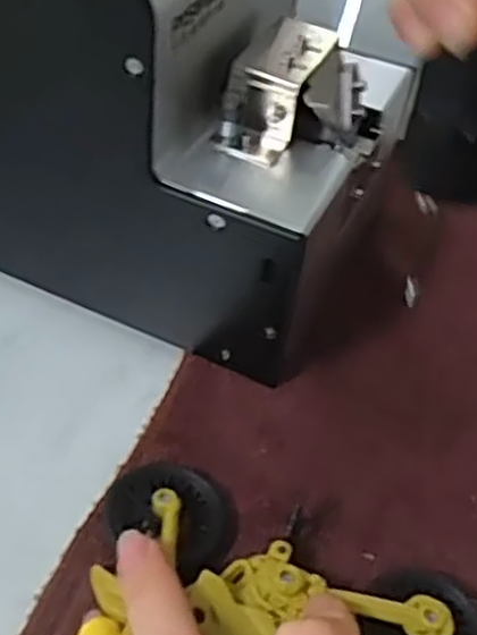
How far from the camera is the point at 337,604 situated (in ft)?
0.775

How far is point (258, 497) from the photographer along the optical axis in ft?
0.929

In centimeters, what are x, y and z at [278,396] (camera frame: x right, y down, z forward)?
(1.5, 2.9, 30.8)

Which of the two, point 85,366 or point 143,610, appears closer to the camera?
point 143,610

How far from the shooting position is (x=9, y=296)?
0.336m

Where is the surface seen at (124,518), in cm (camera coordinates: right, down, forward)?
(-3.7, 6.4, 26.7)

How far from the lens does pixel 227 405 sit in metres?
0.305

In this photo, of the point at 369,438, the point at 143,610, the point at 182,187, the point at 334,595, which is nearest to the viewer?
the point at 143,610

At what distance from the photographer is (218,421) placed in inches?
11.78

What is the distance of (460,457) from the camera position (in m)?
0.302

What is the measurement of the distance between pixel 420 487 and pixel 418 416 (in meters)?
0.030

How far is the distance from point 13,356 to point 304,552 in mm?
132

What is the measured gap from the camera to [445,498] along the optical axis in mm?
290

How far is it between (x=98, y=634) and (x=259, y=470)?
3.17 inches

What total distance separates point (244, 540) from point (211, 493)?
0.018m

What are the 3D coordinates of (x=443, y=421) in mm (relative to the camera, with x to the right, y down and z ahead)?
(76, 38, 312)

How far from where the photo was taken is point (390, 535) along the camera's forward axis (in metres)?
0.279

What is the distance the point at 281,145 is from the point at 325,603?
152mm

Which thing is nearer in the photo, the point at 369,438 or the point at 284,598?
the point at 284,598

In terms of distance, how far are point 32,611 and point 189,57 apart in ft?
0.617

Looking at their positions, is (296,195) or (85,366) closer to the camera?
(296,195)

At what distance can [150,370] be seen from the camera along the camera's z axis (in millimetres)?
322

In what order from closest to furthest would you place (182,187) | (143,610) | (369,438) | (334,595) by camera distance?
(143,610) < (334,595) < (182,187) < (369,438)
